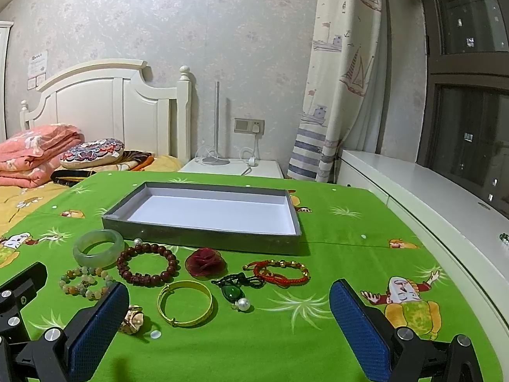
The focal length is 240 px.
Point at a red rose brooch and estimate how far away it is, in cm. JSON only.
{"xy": [206, 262], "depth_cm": 27.5}
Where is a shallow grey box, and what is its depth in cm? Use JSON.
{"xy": [205, 237], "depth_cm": 32.0}
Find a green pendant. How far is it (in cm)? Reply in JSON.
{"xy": [233, 287], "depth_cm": 25.6}
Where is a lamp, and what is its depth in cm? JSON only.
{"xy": [217, 158], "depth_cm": 138.1}
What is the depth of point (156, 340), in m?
0.20
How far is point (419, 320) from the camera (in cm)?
19.8
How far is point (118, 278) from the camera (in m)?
0.27
